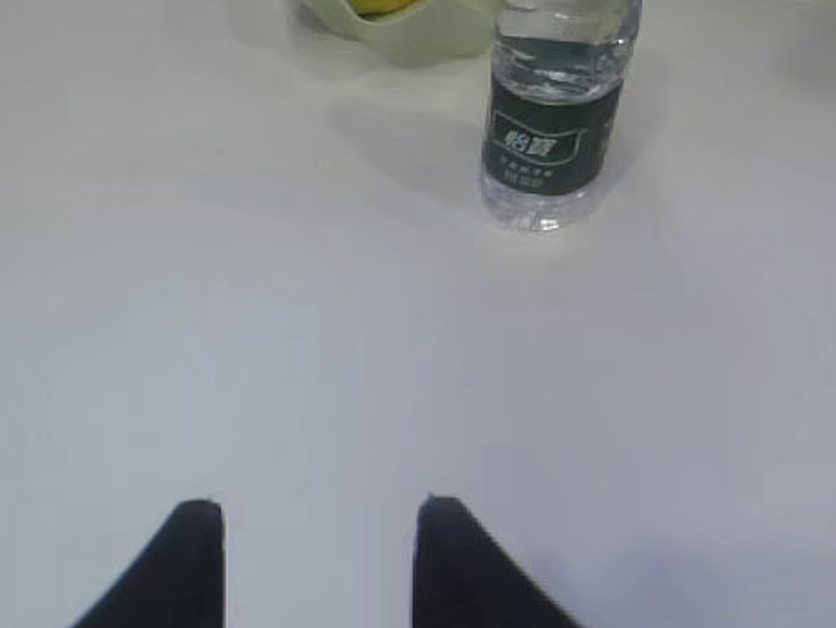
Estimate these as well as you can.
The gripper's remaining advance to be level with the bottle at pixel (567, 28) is 289 millimetres.
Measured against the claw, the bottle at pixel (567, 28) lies right.
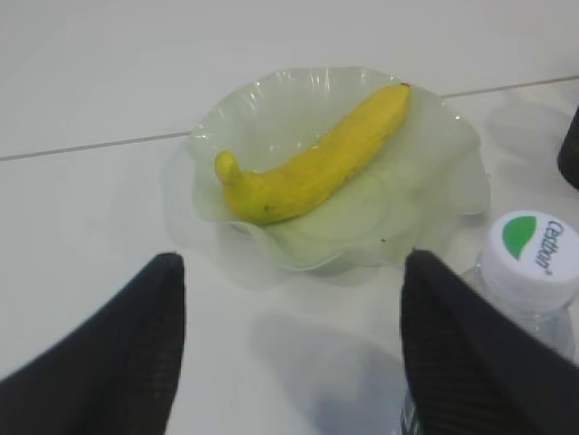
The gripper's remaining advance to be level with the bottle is 53 millimetres.
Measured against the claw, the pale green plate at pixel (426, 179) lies right.
